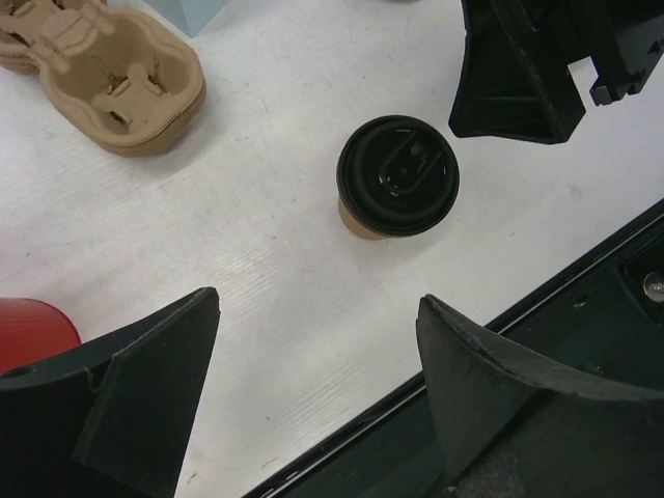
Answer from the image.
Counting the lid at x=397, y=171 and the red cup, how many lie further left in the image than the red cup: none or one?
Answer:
None.
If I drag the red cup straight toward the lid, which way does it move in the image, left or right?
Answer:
Right.
